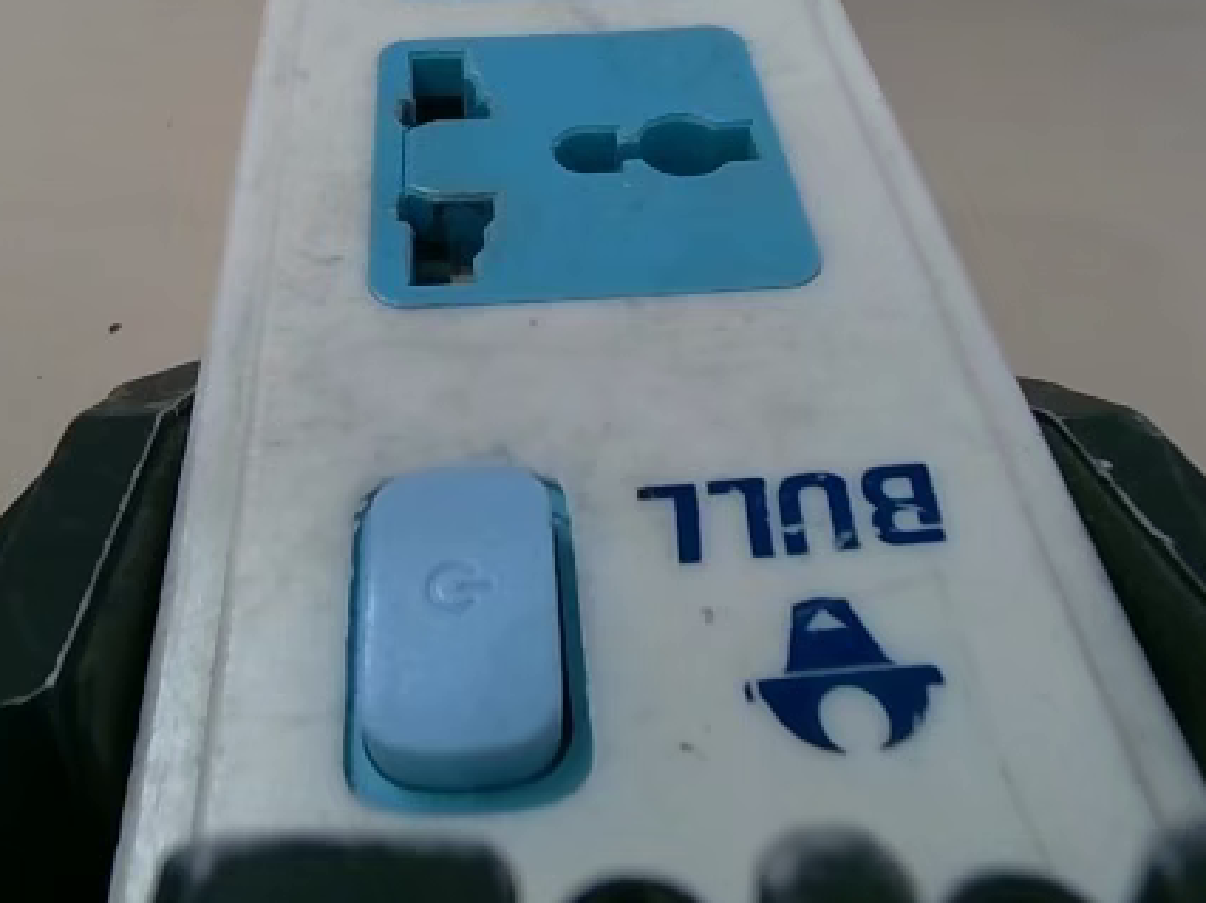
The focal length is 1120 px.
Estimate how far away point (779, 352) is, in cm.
7.4
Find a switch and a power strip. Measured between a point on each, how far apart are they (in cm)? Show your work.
Switch: pixel (460, 618), depth: about 6.1 cm
Power strip: pixel (629, 527), depth: about 6.6 cm
Gap across the image: about 1.1 cm
Depth gap = 6.6 - 6.1 = 0.5 cm
Straight-line distance = sqrt(gap across the image^2 + depth gap^2) = sqrt(1.1^2 + 0.5^2) = 1.2 cm
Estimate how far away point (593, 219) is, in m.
0.082
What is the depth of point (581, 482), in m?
0.068
